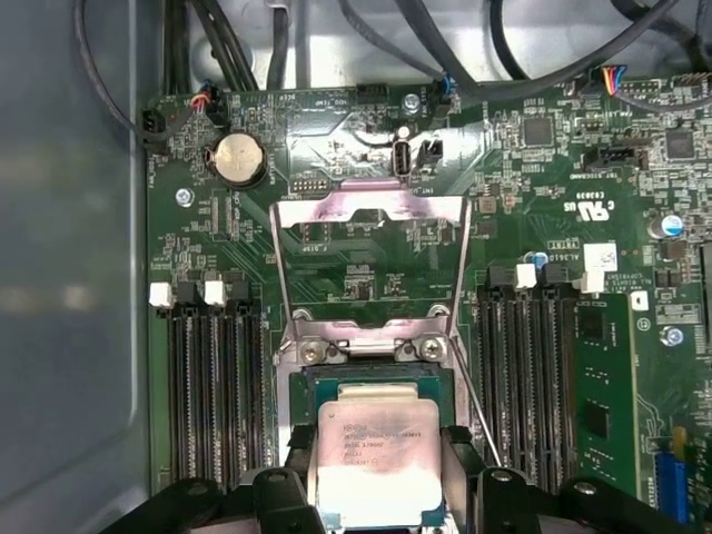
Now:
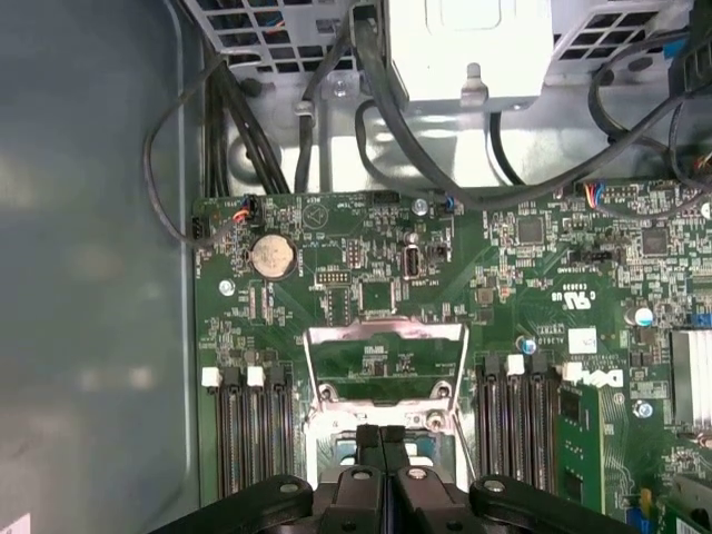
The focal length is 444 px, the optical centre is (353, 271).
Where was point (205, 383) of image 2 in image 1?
[154, 302]
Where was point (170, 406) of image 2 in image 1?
[110, 328]
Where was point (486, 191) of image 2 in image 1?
[489, 83]
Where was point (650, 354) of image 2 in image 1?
[678, 272]
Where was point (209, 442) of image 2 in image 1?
[161, 380]
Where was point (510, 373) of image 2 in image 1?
[519, 286]
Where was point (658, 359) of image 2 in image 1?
[687, 278]
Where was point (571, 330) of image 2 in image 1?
[587, 245]
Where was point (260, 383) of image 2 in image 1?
[221, 301]
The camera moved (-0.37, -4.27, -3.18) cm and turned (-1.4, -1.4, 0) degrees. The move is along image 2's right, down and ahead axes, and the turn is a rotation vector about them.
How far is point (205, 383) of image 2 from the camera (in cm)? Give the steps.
Match in image 1: (154, 302)
Lens distortion: small
Corrected for the turn = (154, 302) rotated by (1.4, 1.4, 0) degrees = (167, 291)
Shift in y = 291 − 383 = -92 px
Pixels from centre = 291 − 271 = 20 px
Depth = (focal length × move down − pixels from centre × move ahead) ÷ shift = (444 × (-4.27) − 20 × (-3.18)) ÷ (-92) = (-1895.88 − (-63.6)) ÷ (-92) = -1832.28 ÷ (-92) = 19.9 cm
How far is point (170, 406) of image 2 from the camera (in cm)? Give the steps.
Match in image 1: (110, 328)
Lens distortion: small
Corrected for the turn = (110, 328) rotated by (1.4, 1.4, 0) degrees = (125, 316)
Shift in y = 316 − 406 = -90 px
Pixels from centre = 316 − 271 = 45 px
Depth = (focal length × move down − pixels from centre × move ahead) ÷ shift = (444 × (-4.27) − 45 × (-3.18)) ÷ (-90) = (-1895.88 − (-143.1)) ÷ (-90) = -1752.78 ÷ (-90) = 19.5 cm
